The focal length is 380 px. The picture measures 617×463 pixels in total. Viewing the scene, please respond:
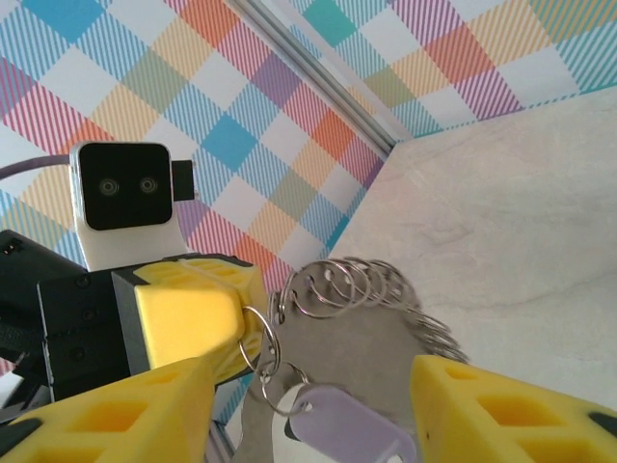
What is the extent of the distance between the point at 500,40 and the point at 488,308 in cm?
39.2

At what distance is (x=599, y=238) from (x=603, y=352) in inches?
4.90

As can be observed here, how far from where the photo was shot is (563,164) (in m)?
0.481

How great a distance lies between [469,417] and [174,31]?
2.682ft

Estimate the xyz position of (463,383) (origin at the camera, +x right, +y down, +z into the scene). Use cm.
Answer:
(3.1, 2.9, 7.3)

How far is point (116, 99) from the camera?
0.673 m

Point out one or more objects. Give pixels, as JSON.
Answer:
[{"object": "keys", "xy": [359, 426]}, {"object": "small wire ring", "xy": [275, 384]}]

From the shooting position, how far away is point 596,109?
0.493 meters

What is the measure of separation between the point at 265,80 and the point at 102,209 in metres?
0.693

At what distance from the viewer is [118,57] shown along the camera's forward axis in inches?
26.45

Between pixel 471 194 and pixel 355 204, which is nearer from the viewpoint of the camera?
pixel 471 194

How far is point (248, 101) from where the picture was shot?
781 millimetres

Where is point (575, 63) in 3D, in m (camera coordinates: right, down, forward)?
(0.373, -0.233, 0.516)

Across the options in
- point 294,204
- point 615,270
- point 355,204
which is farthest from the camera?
point 355,204

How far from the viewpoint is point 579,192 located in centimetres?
43.9

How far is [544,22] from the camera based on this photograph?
495 mm

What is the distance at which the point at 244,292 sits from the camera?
0.125 metres

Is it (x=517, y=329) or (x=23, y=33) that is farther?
(x=23, y=33)
